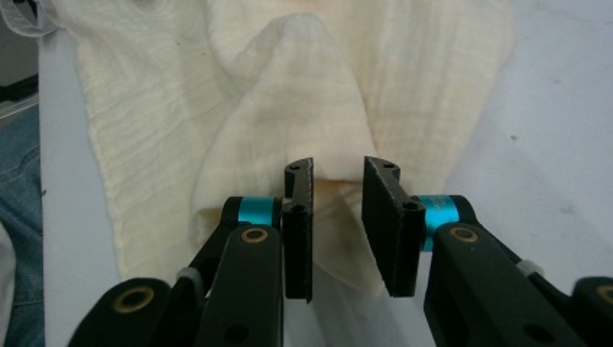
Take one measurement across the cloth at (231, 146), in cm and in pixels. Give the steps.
True size: about 17.6 cm
Edges: (93, 146), (461, 146)
Size in pixels = 461 - 93 = 368 px
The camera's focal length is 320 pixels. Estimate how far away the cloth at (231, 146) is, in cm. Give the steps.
Depth = focal length * true size / size in pixels = 320 * 17.6 / 368 = 15.3 cm
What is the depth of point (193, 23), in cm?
19.6
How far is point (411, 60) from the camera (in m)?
0.14
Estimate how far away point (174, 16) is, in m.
0.20
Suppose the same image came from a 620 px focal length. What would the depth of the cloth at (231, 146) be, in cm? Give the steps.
Depth = focal length * true size / size in pixels = 620 * 17.6 / 368 = 29.7 cm
